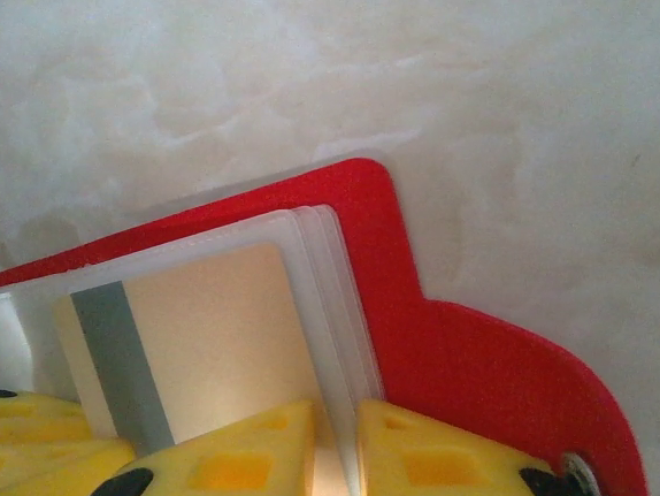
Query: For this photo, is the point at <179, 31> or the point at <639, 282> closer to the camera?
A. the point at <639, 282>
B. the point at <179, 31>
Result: A
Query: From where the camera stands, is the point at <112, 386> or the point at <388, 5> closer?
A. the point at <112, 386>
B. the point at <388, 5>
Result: B
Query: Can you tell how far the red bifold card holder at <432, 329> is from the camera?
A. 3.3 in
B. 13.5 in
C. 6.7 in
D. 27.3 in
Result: A
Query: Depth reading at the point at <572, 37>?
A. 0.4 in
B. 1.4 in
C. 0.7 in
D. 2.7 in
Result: D
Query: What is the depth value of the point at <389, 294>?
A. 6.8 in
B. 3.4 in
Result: B
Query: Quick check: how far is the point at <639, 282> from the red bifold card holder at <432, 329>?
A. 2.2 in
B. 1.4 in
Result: B
